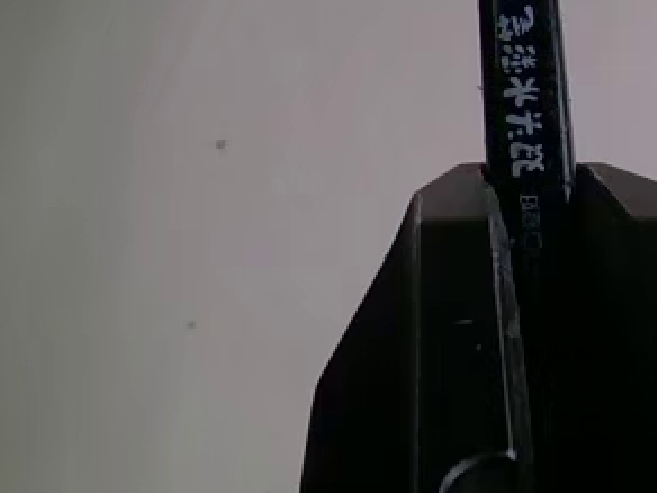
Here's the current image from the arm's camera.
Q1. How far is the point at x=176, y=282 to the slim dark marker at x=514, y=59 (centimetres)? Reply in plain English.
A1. distance from the point at x=176, y=282 to the slim dark marker at x=514, y=59 is roughly 9.4 centimetres

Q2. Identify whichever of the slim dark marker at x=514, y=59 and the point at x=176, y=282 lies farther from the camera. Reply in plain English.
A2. In this photo, of the slim dark marker at x=514, y=59 and the point at x=176, y=282, the more distant one is the point at x=176, y=282.

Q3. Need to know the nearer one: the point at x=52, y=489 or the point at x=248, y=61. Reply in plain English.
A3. When the point at x=52, y=489 and the point at x=248, y=61 are compared by distance to the camera, the closer is the point at x=52, y=489.

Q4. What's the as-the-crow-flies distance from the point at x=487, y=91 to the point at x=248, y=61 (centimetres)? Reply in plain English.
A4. The point at x=487, y=91 and the point at x=248, y=61 sit about 10.7 centimetres from each other.

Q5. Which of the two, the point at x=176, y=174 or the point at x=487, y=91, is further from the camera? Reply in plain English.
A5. Of the point at x=176, y=174 and the point at x=487, y=91, the more distant from the viewpoint is the point at x=176, y=174.

